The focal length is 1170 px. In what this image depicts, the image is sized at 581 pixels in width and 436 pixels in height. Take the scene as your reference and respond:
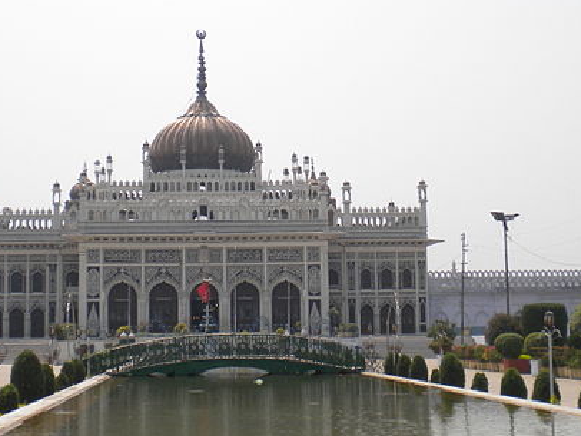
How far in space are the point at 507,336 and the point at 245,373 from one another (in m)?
8.46

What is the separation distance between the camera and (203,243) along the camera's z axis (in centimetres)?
5509

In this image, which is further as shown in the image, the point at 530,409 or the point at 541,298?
the point at 541,298

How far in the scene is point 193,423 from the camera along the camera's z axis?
20.2 metres

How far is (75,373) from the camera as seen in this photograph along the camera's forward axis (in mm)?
30153

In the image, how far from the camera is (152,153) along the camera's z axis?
60378 mm

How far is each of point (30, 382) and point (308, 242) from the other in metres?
31.3

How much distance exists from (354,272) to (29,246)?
15870 millimetres

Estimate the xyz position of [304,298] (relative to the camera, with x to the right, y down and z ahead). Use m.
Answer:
(0.63, 3.76, 54.99)

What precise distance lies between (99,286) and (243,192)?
332 inches

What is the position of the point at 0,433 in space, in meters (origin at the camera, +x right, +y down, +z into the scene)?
(-4.50, 3.35, 18.10)

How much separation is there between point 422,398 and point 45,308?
33.9 meters

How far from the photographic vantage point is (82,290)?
54.5 meters

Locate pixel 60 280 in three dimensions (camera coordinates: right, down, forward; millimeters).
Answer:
(-11020, 3022, 55759)

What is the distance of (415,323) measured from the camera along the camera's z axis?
187ft

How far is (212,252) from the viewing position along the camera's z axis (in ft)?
181

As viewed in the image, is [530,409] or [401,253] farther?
[401,253]

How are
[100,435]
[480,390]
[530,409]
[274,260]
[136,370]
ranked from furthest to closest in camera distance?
[274,260], [136,370], [480,390], [530,409], [100,435]

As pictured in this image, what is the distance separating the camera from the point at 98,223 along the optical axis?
5496cm

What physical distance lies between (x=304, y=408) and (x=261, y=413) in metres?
1.34

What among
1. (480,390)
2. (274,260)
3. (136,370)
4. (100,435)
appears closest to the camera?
(100,435)

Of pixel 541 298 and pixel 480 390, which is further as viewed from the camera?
pixel 541 298

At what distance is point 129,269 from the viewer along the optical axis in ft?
181
